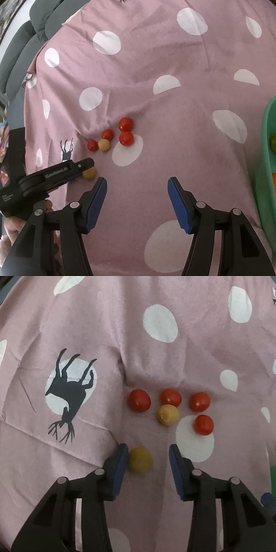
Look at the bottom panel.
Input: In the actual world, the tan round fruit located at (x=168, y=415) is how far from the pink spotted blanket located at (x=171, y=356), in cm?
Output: ~8.8 centimeters
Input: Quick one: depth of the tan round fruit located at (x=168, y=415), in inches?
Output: ~6.0 inches
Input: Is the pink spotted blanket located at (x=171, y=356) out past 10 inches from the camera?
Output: no
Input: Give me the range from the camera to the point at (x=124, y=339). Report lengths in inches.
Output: ~5.5 inches
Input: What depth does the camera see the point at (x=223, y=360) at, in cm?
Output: ~21.7 centimeters
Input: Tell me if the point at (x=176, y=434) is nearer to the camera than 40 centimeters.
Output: yes
